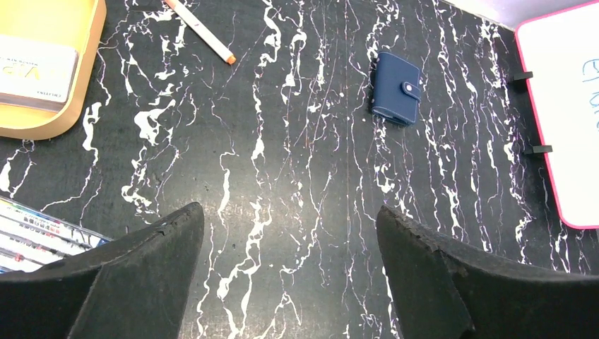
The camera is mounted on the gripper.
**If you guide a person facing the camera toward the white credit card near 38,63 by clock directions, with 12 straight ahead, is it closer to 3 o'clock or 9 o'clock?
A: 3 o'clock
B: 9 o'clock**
A: 3 o'clock

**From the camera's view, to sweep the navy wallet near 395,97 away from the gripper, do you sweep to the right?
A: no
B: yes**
B: yes

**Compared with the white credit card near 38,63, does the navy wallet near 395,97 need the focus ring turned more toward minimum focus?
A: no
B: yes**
A: no

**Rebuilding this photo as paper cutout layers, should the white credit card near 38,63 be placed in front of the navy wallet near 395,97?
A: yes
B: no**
A: yes

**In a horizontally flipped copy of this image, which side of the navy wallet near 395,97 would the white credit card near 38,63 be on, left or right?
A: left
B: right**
B: right

